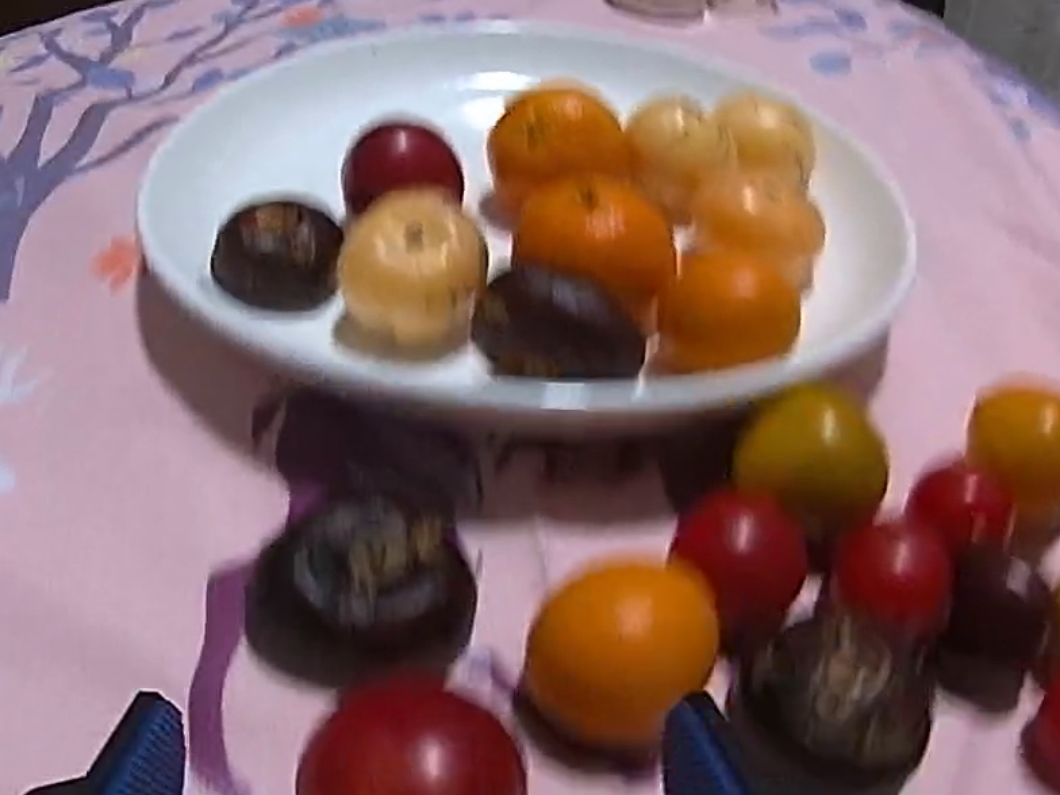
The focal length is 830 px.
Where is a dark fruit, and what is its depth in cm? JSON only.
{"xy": [541, 323], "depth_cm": 19.1}
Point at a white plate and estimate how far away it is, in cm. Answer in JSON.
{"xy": [279, 134], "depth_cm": 30.1}
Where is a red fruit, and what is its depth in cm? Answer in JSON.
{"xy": [414, 775], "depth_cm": 12.4}
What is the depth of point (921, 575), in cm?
15.6
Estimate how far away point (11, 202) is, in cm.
32.1
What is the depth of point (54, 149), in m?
0.35
